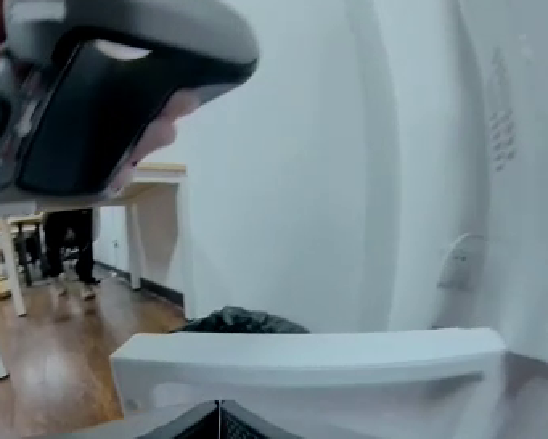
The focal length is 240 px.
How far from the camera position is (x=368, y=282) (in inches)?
14.83

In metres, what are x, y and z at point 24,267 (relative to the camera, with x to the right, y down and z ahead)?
(-2.640, 0.348, 1.747)

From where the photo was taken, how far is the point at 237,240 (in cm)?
54.8

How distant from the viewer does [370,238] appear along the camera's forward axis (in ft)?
1.218

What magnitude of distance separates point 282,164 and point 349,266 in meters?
0.220

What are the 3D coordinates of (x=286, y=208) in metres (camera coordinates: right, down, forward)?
(0.024, -0.021, 0.461)

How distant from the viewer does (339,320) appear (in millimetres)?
383

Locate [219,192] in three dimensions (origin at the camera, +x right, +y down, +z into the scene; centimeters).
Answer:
(-13.0, -6.9, 58.8)

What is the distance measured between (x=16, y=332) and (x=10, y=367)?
1.429ft

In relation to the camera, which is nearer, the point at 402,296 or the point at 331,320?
the point at 331,320

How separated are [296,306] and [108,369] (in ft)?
2.278

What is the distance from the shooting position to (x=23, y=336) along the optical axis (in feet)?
2.285

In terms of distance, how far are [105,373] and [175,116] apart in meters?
0.850

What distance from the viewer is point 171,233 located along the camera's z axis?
49.71 inches

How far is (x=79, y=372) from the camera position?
53.7 centimetres

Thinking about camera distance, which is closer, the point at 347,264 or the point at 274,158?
the point at 347,264

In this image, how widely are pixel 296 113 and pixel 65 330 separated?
1.315 m

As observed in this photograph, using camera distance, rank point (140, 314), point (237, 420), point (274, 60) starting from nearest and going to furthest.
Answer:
point (237, 420), point (274, 60), point (140, 314)

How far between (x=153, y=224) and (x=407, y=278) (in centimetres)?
135.1

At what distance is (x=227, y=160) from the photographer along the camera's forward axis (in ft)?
1.860

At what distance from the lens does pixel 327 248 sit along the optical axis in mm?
407

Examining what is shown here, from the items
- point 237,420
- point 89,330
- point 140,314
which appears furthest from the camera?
point 140,314

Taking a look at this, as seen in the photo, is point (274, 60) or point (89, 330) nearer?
point (274, 60)
